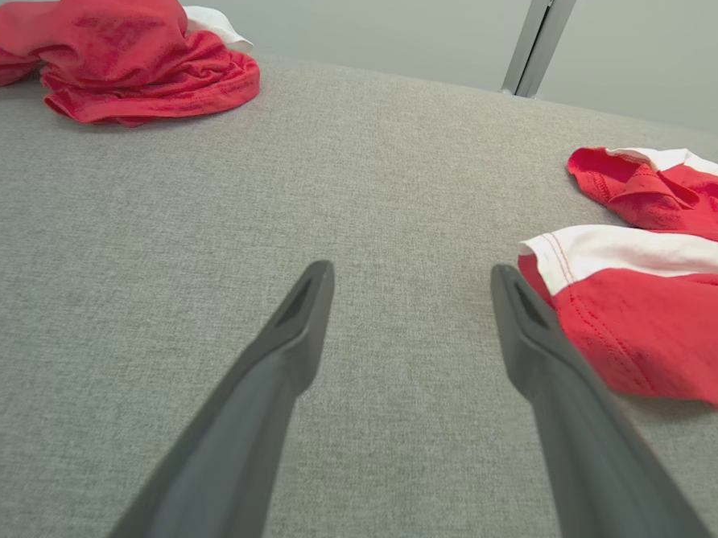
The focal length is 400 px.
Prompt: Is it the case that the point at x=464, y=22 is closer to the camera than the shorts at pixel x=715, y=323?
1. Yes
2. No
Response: 2.

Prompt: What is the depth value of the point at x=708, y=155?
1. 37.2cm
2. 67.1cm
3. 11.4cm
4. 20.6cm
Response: 1.

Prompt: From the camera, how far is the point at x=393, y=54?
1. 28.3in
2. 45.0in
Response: 1.

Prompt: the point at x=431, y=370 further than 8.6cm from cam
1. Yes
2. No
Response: 1.

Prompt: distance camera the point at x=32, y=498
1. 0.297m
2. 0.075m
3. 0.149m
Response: 3.

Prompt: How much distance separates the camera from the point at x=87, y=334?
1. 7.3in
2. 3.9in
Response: 1.

